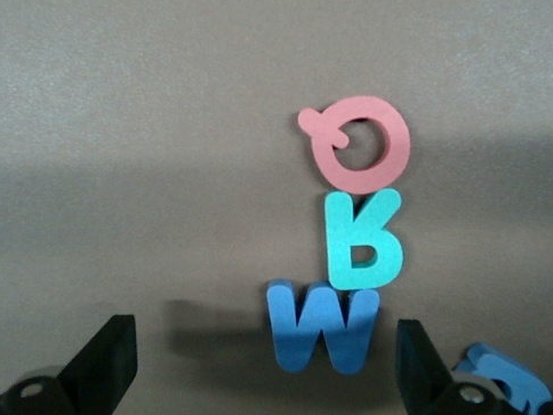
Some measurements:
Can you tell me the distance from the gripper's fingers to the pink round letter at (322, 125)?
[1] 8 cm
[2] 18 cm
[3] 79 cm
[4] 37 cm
1
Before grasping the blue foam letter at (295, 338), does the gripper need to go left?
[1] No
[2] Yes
1
